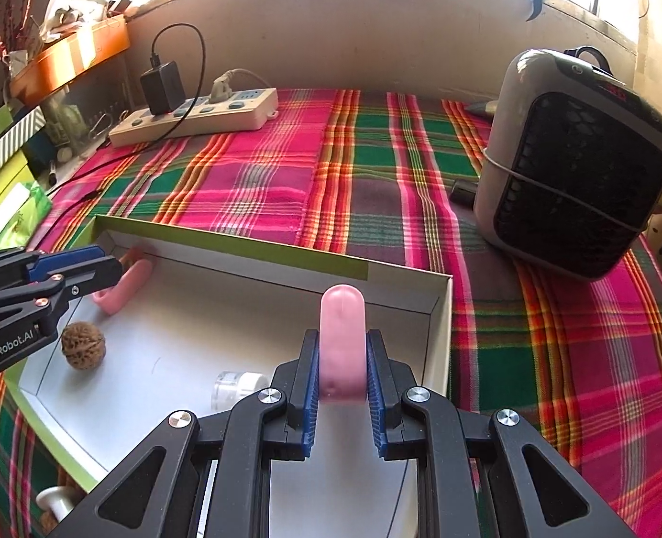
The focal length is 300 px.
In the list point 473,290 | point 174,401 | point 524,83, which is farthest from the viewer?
point 473,290

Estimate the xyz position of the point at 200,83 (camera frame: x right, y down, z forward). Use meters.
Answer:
(-0.182, -0.253, 0.317)

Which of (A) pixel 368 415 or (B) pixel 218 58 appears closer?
(A) pixel 368 415

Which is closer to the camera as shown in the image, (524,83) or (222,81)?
(524,83)

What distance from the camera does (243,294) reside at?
16.1 cm

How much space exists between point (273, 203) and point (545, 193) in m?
0.180

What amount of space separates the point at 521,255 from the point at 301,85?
15.73 inches

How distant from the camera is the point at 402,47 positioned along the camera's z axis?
1.050 feet

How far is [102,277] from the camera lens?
0.444 feet

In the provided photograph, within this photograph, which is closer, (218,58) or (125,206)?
(125,206)

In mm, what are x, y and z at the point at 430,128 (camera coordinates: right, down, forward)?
(108, -155, 285)

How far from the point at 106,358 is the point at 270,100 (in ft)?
1.015

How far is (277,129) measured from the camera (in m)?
0.290

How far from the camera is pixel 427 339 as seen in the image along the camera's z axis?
139 mm

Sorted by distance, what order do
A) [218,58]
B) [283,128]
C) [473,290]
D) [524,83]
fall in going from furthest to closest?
[218,58], [283,128], [473,290], [524,83]

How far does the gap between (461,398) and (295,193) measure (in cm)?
17.6

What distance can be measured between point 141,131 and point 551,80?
42.4 cm

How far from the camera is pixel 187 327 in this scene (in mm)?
150

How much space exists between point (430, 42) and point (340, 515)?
488 mm

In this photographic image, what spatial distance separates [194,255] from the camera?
0.533 ft

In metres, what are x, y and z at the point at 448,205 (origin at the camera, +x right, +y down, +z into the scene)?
(0.088, -0.047, 0.205)

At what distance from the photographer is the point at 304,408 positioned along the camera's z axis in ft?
0.244

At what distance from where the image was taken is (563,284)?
0.156m
